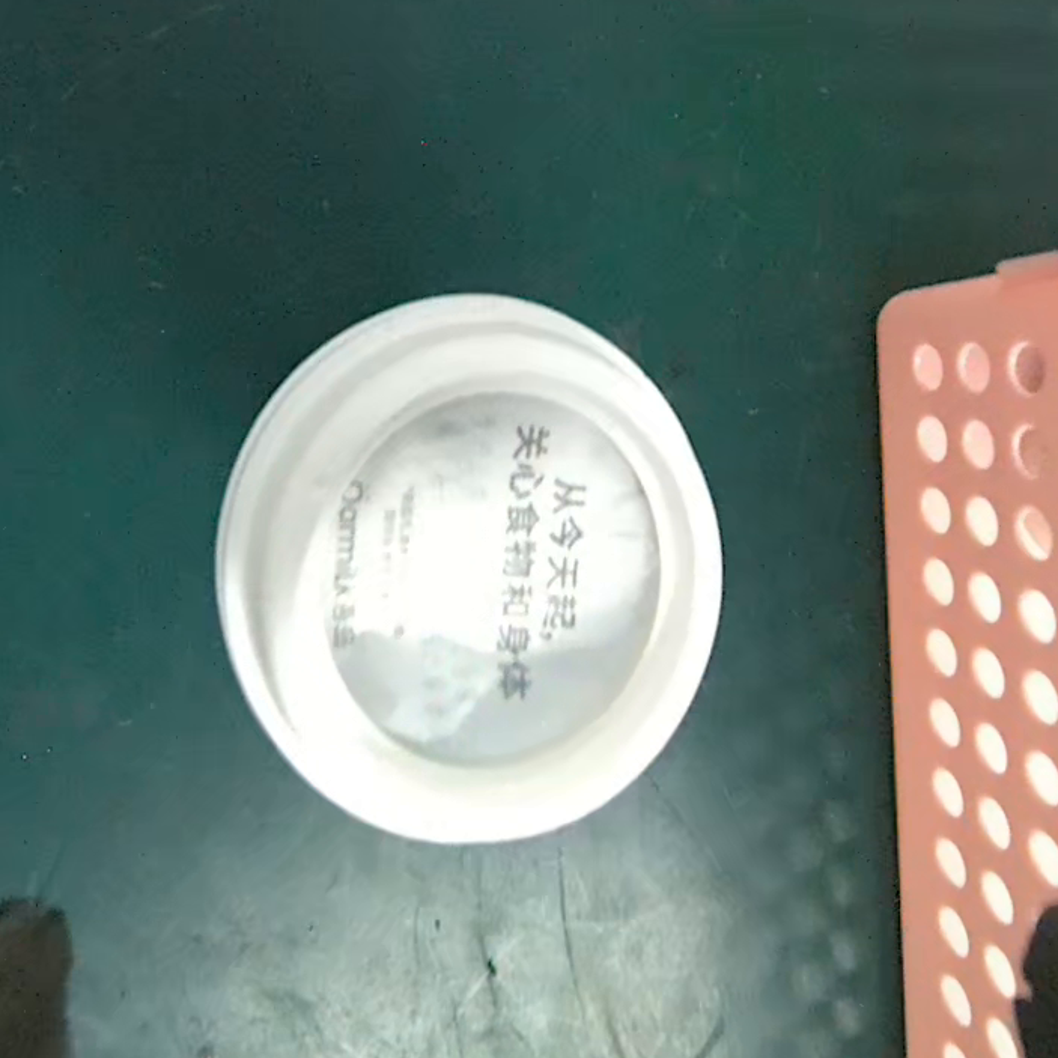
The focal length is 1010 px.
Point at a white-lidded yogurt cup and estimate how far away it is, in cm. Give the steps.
Location: (470, 566)
Endpoints: (373, 318), (563, 825)
Span in the image = sqrt((563 - 373)^2 + (825 - 318)^2) = 541 px
Physical span: about 7.2 cm
Depth = focal length * physical span / span in the image = 1010 * 7.2 / 541 = 13.4 cm
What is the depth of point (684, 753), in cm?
22.9
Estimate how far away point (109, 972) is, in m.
0.195
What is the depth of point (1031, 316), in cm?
18.7
